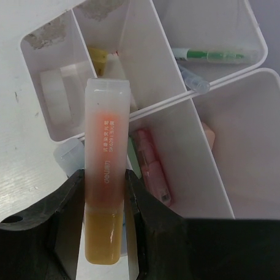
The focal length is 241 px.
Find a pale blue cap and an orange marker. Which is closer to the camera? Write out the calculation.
Pale blue cap: pixel (69, 156), depth ≈ 17.6 cm
Orange marker: pixel (106, 159), depth ≈ 13.1 cm
Compare the depths: 13.1 < 17.6
Closer to the camera: orange marker
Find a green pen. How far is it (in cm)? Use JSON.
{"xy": [212, 56], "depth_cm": 17.1}
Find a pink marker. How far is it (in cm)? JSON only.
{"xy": [152, 166], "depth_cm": 24.9}
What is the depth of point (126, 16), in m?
0.205
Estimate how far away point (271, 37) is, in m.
0.296
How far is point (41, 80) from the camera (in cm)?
20.4
